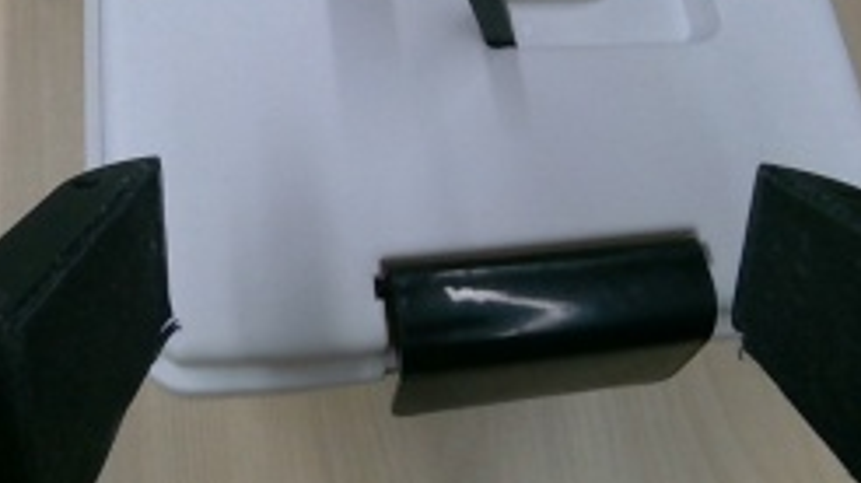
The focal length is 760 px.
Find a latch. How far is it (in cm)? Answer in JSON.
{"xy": [544, 320], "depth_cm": 14.9}
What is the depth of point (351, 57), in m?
0.16
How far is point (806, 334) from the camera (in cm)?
8.5
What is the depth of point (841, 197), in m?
0.09
